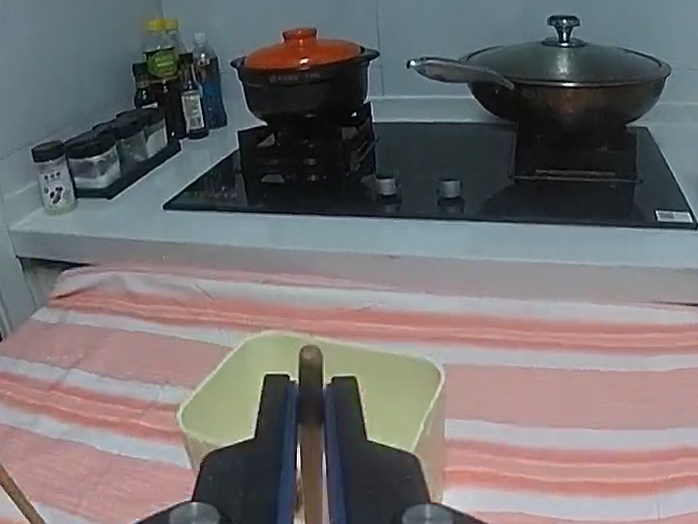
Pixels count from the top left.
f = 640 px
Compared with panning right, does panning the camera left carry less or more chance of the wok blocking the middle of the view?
less
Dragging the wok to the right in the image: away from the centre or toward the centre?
away from the centre
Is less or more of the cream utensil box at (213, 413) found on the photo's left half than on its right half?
more
